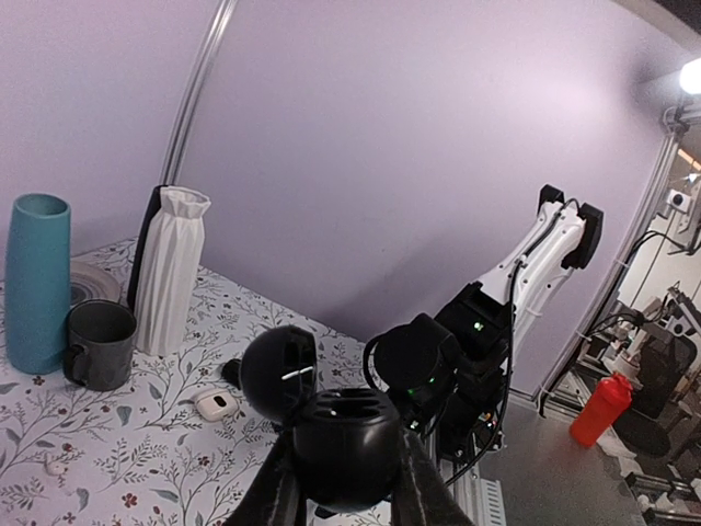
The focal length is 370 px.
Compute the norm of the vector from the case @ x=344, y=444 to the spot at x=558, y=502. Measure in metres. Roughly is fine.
0.65

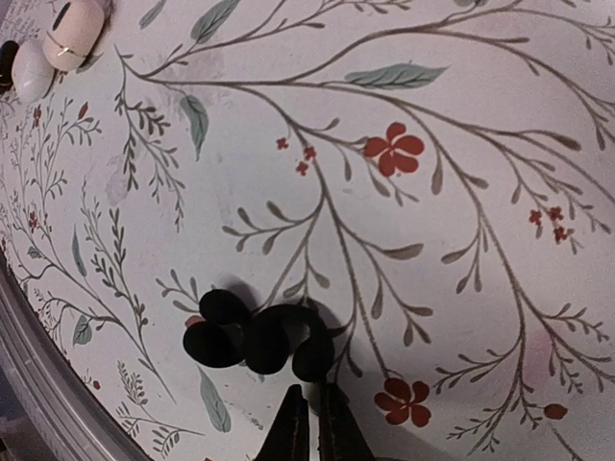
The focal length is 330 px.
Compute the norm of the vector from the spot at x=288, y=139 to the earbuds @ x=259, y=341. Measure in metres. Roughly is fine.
0.06

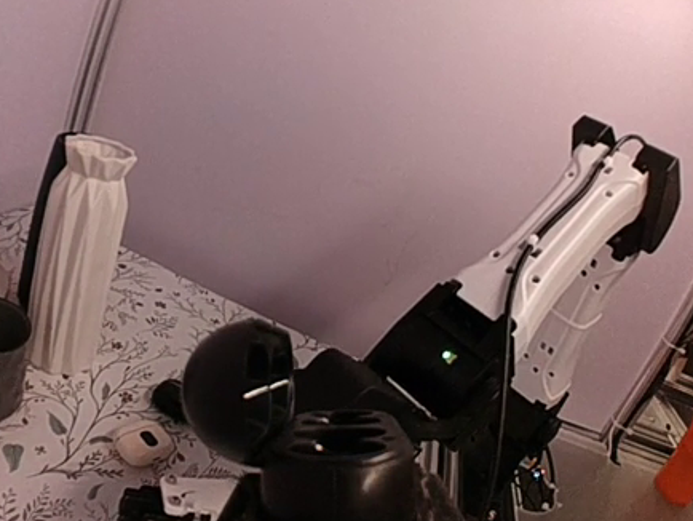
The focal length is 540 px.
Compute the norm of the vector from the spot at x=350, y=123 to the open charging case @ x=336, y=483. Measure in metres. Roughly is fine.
0.72

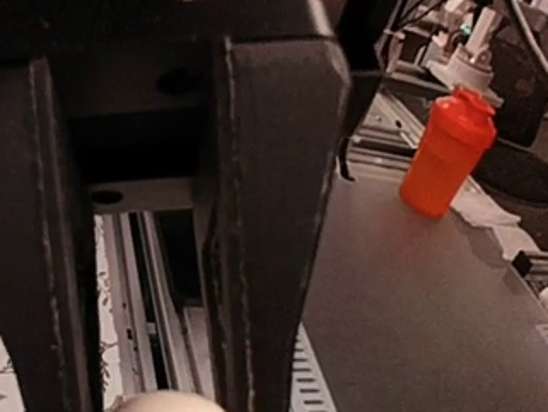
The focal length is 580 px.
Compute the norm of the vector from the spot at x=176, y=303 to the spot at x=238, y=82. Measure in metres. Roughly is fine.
0.42

